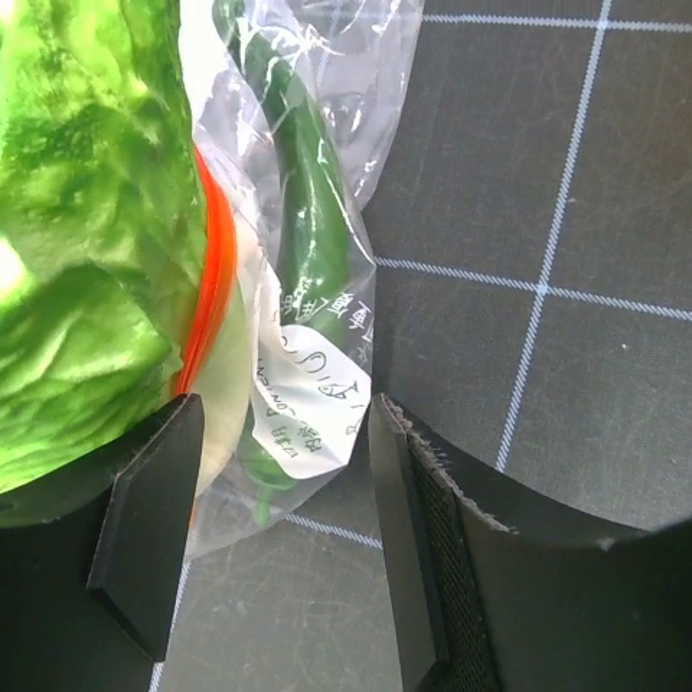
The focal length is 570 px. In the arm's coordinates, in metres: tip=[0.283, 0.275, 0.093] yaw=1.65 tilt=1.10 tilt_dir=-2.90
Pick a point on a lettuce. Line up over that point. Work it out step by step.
Lettuce: pixel (3, 245)
Spot straight below the gripper: (327, 424)
Offset right in the image ≈ -0.017 m
Offset up in the image ≈ 0.019 m
Image right, in the arm's axes = (cos(yaw), sin(yaw)) = (cos(1.65), sin(1.65)) = (-0.079, 0.997)
Image up, in the arm's axes = (-sin(yaw), cos(yaw)) = (-0.997, -0.079)
Move = offset right * image right + offset up * image up = -0.017 * (-0.079, 0.997) + 0.019 * (-0.997, -0.079) = (-0.018, -0.018) m
New position = tip + move = (0.283, 0.275) + (-0.018, -0.018) = (0.265, 0.257) m
Distance to move = sqrt((-0.018)^2 + (-0.018)^2) = 0.025 m
Lined up before the move (within 0.02 m)? 0.025 >= 0.02, so no
